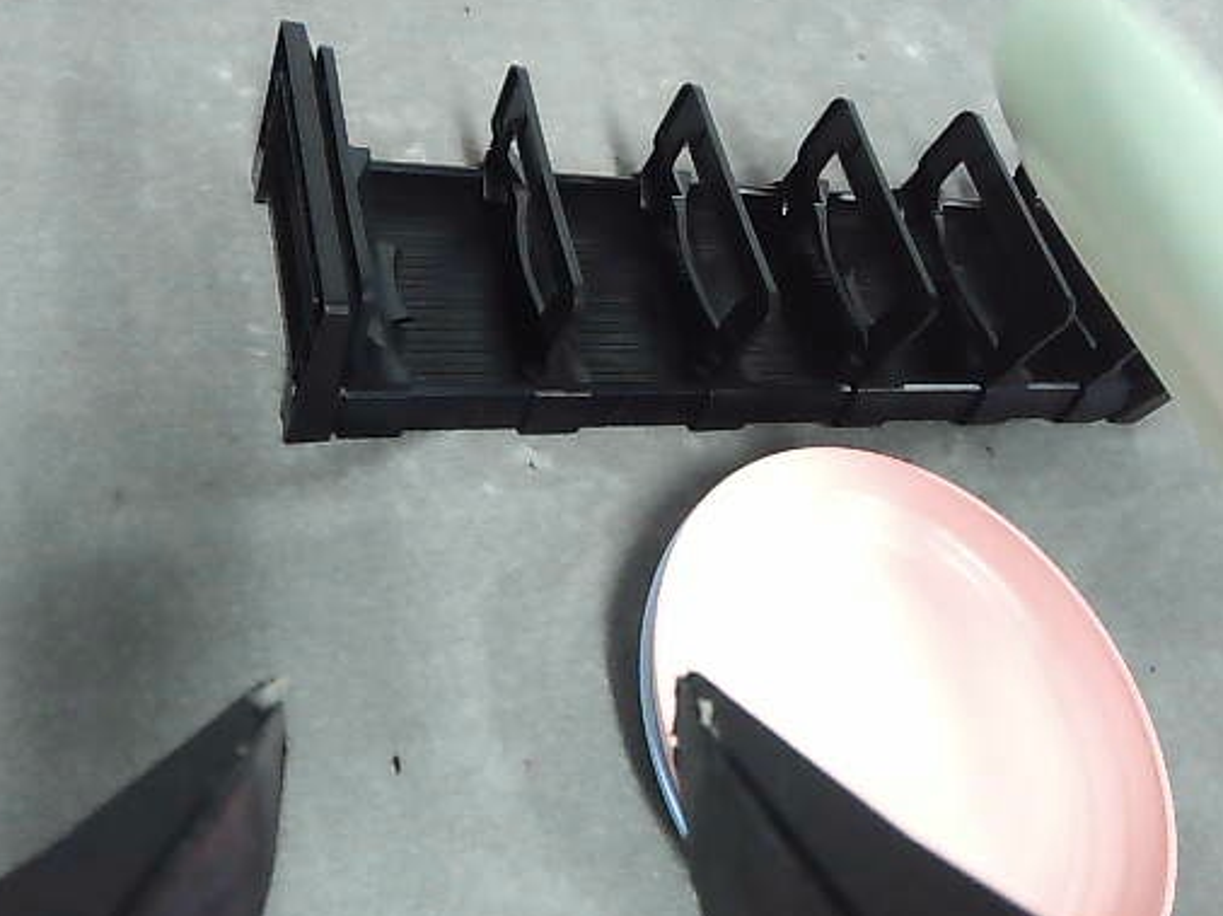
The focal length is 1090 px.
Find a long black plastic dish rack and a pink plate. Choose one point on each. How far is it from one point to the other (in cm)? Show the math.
Long black plastic dish rack: at (508, 291), depth ≈ 43.1 cm
Pink plate: at (868, 610), depth ≈ 41.6 cm
Difference across the image ≈ 18.3 cm
Depth difference = 43.1 − 41.6 = 1.5 cm
Distance = √(difference across the image² + depth difference²) = √(18.3² + 1.5²) = 18.4 cm
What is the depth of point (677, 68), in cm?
54.2
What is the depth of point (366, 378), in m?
0.372
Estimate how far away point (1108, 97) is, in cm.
24.2
